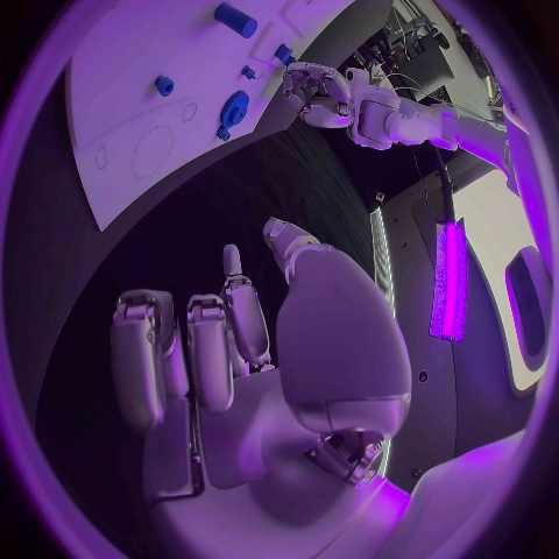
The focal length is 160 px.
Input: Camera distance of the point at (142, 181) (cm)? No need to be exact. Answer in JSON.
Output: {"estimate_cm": 15}
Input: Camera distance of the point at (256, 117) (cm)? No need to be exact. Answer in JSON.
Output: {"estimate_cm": 31}
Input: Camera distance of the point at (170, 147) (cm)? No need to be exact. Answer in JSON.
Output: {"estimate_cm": 16}
